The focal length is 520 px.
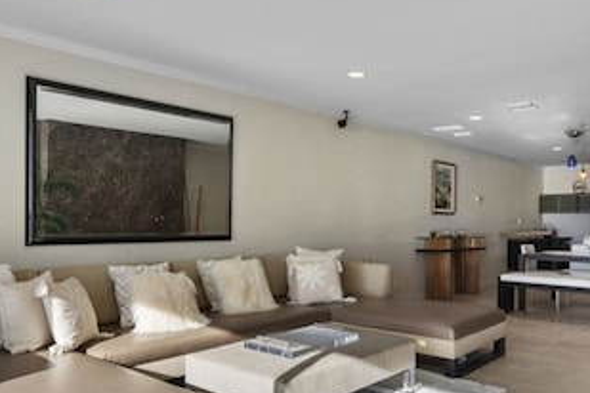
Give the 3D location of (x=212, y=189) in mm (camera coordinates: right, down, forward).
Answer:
(-725, -62, 4666)

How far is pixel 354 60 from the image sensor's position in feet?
13.4

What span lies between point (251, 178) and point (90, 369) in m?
2.73

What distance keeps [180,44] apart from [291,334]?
2178 millimetres

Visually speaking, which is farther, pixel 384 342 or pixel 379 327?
pixel 379 327

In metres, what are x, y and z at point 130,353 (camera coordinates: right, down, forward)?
(-0.94, 0.91, 3.04)

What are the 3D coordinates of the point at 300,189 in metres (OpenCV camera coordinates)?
(0.07, -0.07, 5.60)

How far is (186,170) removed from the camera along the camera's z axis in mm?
4443

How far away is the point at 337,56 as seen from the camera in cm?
399

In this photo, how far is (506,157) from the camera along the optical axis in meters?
10.2

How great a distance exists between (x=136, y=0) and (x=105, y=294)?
6.45 ft

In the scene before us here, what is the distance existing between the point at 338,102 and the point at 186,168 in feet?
6.40

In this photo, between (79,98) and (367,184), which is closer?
(79,98)

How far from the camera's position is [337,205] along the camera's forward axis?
19.9ft

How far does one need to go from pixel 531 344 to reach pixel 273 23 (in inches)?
146

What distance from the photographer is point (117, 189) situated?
399 cm

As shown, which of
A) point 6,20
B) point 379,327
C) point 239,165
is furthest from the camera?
point 239,165

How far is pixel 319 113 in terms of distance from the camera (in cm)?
590

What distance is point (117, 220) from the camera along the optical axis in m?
3.99

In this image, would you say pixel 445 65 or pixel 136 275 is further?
pixel 445 65

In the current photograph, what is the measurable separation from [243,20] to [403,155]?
14.4 ft

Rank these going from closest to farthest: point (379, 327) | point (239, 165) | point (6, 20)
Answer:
point (6, 20), point (379, 327), point (239, 165)

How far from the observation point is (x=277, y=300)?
470cm
